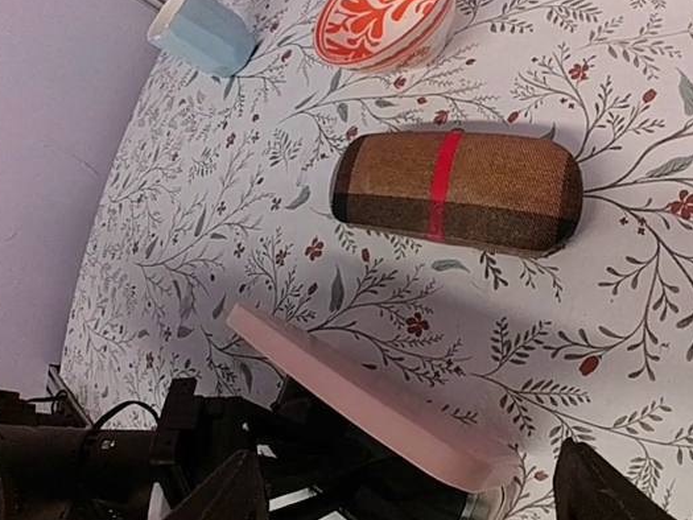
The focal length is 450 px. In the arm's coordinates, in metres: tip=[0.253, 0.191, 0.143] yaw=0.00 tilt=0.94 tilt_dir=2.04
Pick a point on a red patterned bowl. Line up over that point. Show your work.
Red patterned bowl: pixel (386, 20)
Where the gripper would land: (556, 430)
Offset right in the picture ≈ -0.083 m
Offset up in the picture ≈ 0.300 m
Picture right, in the arm's axes = (cos(yaw), sin(yaw)) = (cos(0.00), sin(0.00)) = (1.000, 0.000)
Picture up, in the arm's axes = (-sin(yaw), cos(yaw)) = (0.000, 1.000)
Move = offset right * picture right + offset up * picture up = -0.083 * (1.000, 0.000) + 0.300 * (0.000, 1.000) = (-0.083, 0.300) m
Target = tip + move = (0.253, 0.191) + (-0.083, 0.300) = (0.170, 0.491) m
Length of the move = sqrt((-0.083)^2 + 0.300^2) = 0.311 m
Lined up before moving (within 0.02 m)? 0.311 >= 0.02, so no
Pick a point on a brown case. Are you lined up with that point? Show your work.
Brown case: pixel (512, 199)
Where the gripper would land: (556, 430)
Offset right in the picture ≈ -0.001 m
Offset up in the picture ≈ 0.109 m
Picture right, in the arm's axes = (cos(yaw), sin(yaw)) = (cos(0.00), sin(0.00)) = (1.000, 0.000)
Picture up, in the arm's axes = (-sin(yaw), cos(yaw)) = (0.000, 1.000)
Move = offset right * picture right + offset up * picture up = -0.001 * (1.000, 0.000) + 0.109 * (0.000, 1.000) = (-0.001, 0.109) m
Target = tip + move = (0.253, 0.191) + (-0.001, 0.109) = (0.252, 0.300) m
Length of the move = sqrt((-0.001)^2 + 0.109^2) = 0.109 m
Lined up (within 0.02 m)? 0.109 >= 0.02, so no
